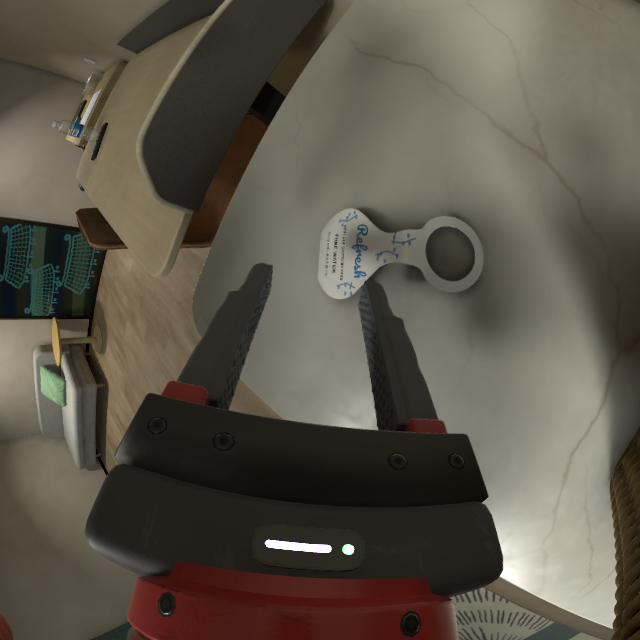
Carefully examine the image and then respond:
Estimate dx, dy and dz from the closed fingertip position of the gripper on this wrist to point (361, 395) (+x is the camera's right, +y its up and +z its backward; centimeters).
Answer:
(3.3, -7.6, -4.6)

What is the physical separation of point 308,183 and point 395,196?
0.262 ft

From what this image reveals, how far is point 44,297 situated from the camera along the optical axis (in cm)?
218.2

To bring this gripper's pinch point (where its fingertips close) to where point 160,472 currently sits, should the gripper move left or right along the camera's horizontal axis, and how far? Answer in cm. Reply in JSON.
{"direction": "left", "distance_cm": 2.8}

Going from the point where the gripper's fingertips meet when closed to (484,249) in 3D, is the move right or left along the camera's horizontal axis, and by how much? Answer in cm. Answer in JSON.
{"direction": "right", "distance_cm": 10.9}

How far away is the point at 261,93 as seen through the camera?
476mm

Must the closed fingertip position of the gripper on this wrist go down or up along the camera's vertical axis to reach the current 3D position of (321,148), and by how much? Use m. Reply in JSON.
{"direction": "up", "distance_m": 0.131}

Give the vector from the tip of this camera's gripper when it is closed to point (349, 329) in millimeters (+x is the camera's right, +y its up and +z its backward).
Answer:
(24, -27, -51)

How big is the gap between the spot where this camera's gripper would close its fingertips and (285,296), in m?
0.085

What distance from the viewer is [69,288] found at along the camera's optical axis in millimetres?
2411

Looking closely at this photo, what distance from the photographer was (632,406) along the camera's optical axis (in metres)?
0.111

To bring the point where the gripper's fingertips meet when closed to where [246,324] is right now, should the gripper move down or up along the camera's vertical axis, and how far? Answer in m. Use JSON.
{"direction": "down", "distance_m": 0.022}

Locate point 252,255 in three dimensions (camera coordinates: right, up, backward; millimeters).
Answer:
(-63, 60, -266)

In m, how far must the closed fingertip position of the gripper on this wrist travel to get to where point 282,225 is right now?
0.108

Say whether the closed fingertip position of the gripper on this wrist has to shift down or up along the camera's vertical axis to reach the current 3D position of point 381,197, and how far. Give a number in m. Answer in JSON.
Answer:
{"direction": "up", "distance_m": 0.071}

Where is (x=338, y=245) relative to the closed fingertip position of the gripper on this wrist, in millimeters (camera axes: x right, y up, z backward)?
(15, 35, -45)

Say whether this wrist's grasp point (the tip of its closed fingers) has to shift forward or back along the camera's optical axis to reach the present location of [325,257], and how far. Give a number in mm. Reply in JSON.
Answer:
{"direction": "forward", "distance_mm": 56}

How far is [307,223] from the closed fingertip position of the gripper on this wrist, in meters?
0.092

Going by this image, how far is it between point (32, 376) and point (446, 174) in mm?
4294

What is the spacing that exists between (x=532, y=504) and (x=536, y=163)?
0.241m
